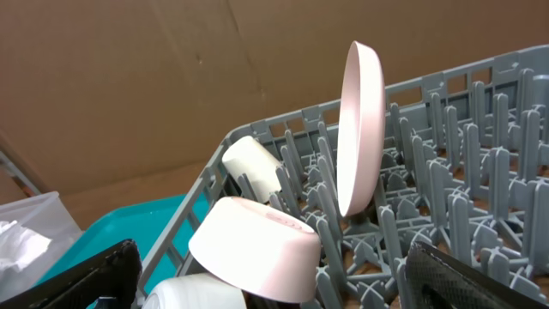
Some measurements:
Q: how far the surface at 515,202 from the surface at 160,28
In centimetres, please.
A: 62.4
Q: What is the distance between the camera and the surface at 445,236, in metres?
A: 0.268
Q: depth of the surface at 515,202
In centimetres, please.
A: 26.3
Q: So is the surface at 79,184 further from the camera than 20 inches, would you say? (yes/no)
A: Yes
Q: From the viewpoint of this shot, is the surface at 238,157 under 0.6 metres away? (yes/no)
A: Yes
